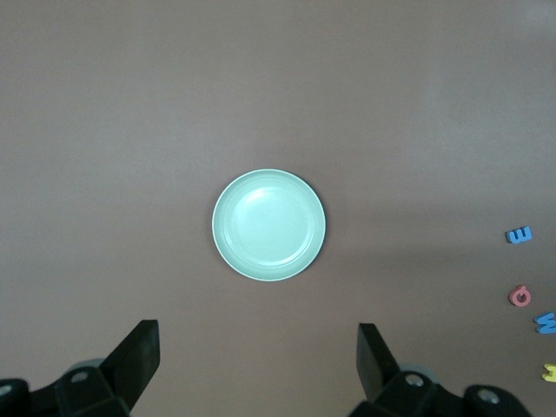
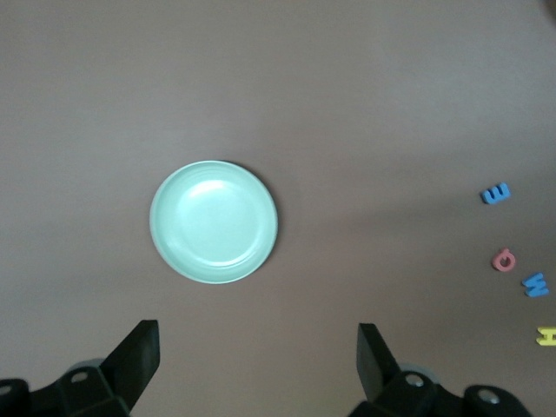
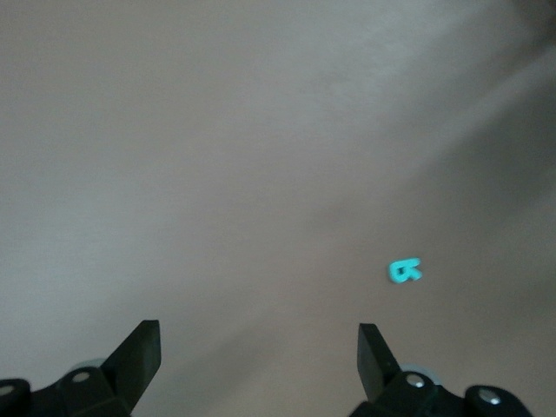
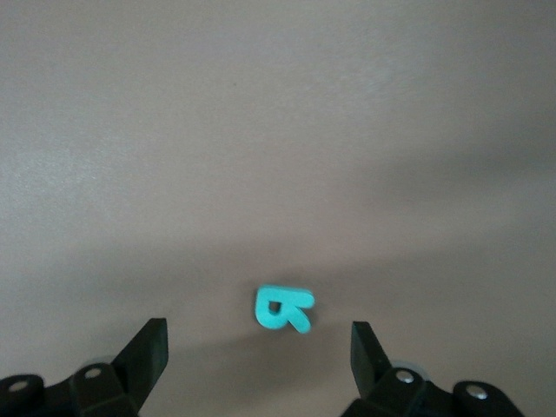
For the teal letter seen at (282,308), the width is 3.0 cm.
